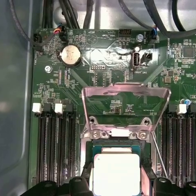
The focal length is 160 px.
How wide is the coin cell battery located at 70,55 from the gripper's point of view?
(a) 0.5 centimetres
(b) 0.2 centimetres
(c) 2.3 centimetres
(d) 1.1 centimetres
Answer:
(c)
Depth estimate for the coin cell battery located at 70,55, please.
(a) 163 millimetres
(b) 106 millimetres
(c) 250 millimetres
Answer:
(a)
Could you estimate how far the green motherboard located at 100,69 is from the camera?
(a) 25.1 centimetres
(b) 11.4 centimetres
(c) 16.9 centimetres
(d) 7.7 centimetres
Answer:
(c)
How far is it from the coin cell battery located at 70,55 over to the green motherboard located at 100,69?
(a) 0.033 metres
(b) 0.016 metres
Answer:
(a)
